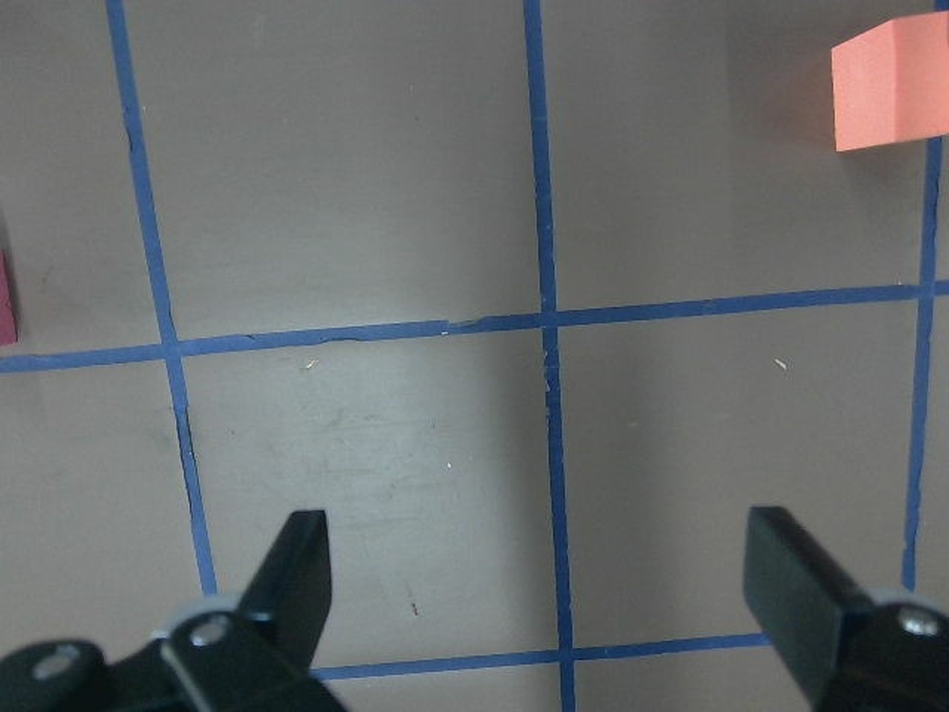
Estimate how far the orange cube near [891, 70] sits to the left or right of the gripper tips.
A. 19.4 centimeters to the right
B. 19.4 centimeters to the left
A
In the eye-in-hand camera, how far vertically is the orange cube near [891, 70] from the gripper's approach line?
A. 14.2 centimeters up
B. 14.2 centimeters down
A
